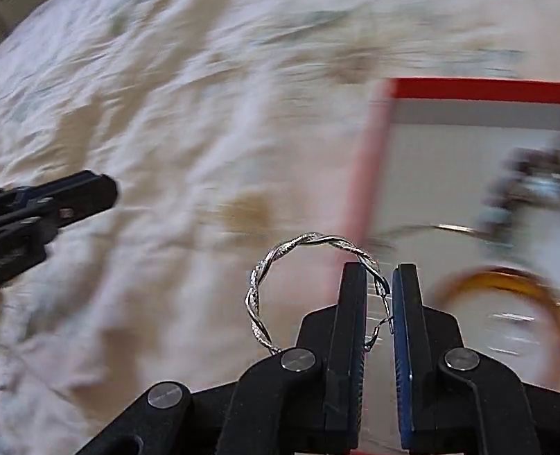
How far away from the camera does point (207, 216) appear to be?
293 mm

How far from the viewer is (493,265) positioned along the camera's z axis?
201mm

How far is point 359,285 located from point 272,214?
16.7cm

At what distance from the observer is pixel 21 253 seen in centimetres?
15.5

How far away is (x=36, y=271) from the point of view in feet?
1.087

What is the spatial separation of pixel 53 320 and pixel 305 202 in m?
0.216

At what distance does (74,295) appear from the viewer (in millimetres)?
300

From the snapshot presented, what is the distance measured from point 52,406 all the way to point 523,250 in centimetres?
31.1

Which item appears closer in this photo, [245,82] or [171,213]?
[171,213]

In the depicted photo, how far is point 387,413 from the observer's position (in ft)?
0.609

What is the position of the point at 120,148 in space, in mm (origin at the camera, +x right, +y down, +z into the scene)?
(-151, -67, 378)

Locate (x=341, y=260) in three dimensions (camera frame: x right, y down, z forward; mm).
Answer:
(34, 19, 240)

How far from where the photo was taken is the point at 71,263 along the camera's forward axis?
31.8 cm

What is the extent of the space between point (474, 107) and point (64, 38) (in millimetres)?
730

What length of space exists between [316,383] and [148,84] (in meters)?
0.403

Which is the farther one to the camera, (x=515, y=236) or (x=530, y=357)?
(x=515, y=236)

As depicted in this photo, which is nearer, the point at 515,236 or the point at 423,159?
the point at 515,236

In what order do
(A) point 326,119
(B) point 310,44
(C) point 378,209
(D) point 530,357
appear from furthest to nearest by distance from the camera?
(B) point 310,44, (A) point 326,119, (C) point 378,209, (D) point 530,357

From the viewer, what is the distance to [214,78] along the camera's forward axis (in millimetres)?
382

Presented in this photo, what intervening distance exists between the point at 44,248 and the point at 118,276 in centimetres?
13.5

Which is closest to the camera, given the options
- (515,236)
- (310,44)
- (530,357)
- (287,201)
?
(530,357)

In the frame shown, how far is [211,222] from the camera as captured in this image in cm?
28.8

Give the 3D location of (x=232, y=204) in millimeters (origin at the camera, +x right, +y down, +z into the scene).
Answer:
(-32, -15, 288)
